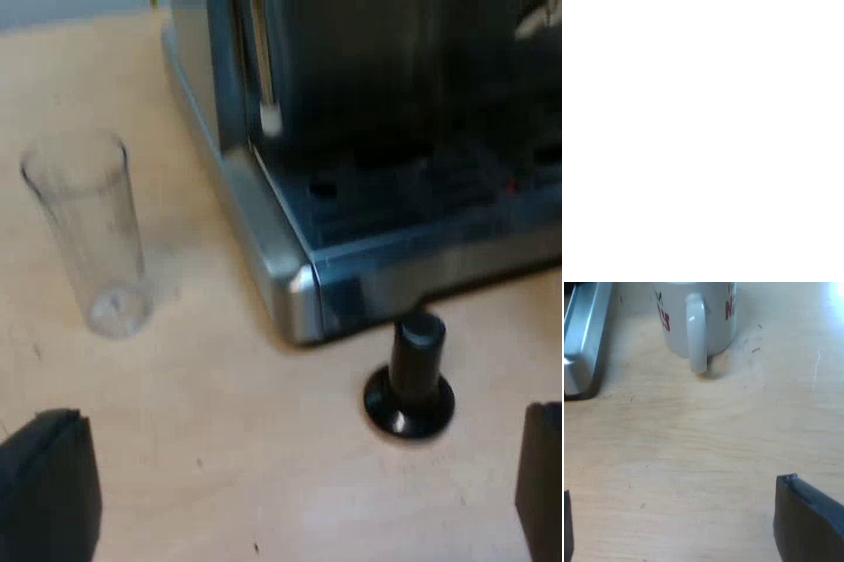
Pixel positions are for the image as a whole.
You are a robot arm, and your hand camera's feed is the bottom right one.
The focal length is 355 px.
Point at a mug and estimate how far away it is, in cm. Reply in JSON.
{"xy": [697, 317], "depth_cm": 31.1}
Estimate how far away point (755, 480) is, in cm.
29.9
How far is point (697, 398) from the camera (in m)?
0.357
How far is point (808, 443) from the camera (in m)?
0.309
